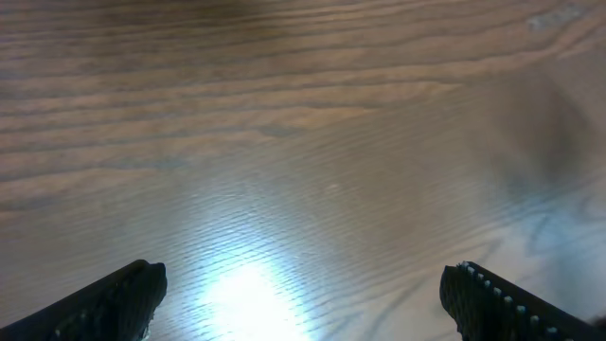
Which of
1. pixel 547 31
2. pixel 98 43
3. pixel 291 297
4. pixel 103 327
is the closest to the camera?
pixel 103 327

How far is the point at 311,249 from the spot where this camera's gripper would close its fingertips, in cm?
17.7

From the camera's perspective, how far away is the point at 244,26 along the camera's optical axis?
0.743 ft

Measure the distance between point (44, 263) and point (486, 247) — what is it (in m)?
0.402

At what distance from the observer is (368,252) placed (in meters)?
0.289

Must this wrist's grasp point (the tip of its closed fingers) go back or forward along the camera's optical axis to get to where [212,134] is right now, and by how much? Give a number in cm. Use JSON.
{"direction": "forward", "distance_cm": 13.3}

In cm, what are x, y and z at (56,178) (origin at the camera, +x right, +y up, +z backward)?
(-16.3, -0.5, -19.9)

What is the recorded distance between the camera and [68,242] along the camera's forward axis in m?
0.205

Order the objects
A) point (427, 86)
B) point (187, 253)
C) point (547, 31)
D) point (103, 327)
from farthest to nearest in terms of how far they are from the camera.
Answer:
point (547, 31) → point (427, 86) → point (187, 253) → point (103, 327)

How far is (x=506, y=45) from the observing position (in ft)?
1.036

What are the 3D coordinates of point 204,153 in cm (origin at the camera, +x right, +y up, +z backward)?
(-7.4, 1.3, -22.8)

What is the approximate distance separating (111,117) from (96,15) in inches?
2.55

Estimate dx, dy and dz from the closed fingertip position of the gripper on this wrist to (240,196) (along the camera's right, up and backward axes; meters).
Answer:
(-0.050, 0.014, -0.146)

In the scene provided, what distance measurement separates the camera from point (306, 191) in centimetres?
26.0

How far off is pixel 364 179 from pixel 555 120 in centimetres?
26.1

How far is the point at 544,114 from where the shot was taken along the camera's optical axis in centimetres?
34.8

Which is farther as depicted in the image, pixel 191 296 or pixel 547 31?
pixel 547 31

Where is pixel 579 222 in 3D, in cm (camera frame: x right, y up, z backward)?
(35.6, -6.7, -39.6)

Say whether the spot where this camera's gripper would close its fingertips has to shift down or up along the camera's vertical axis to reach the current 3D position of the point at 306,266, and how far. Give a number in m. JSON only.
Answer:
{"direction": "down", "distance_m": 0.050}

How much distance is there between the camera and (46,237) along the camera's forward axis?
201mm

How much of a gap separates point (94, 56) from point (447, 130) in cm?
29.9

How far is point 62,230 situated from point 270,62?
0.186 m

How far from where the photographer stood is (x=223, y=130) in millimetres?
231

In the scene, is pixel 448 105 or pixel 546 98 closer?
pixel 448 105

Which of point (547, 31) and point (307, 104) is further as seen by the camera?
point (547, 31)

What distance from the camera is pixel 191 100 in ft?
0.724
